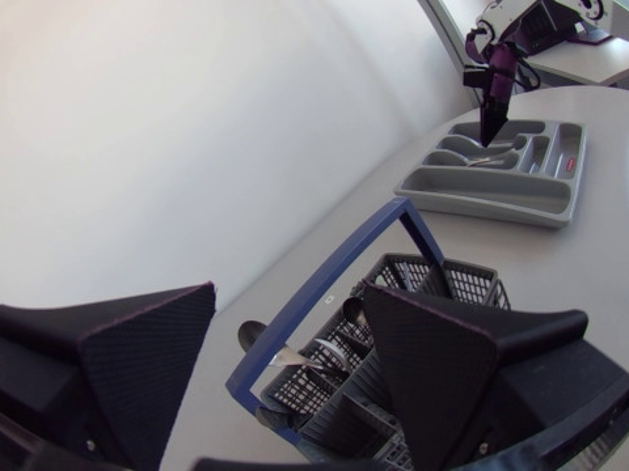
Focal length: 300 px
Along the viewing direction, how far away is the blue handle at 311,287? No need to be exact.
8 inches
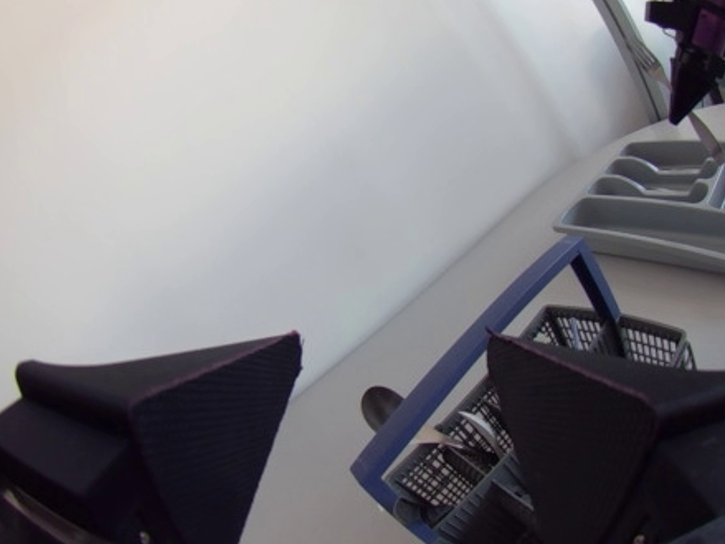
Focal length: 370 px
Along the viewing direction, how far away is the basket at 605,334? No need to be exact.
10 inches
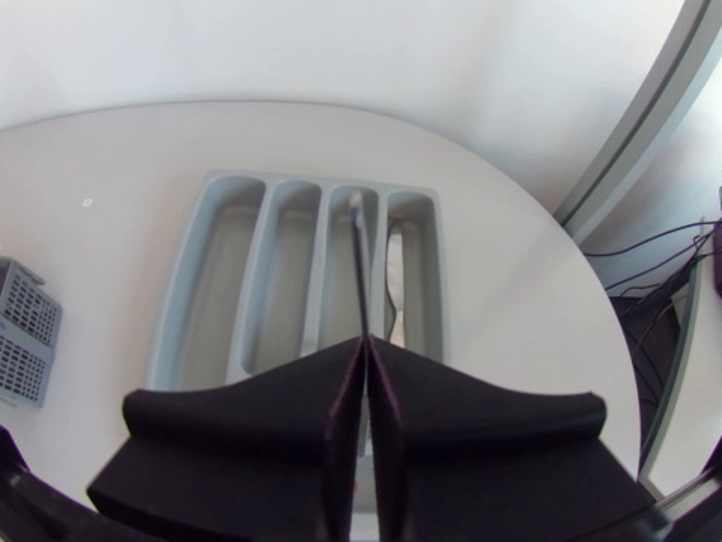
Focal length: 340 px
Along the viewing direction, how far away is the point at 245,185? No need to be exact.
15 inches
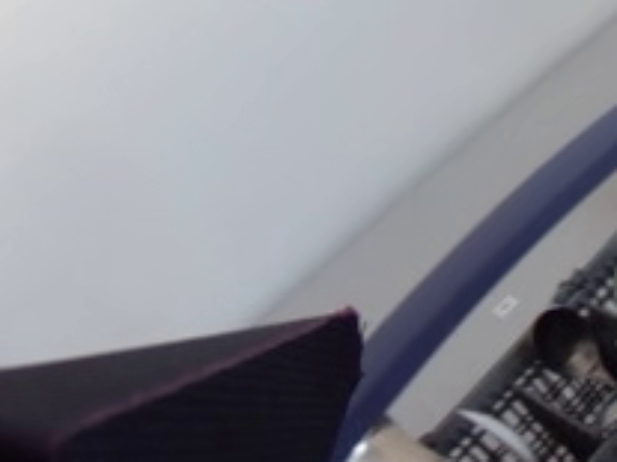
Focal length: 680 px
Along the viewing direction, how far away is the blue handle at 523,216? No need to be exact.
7 inches
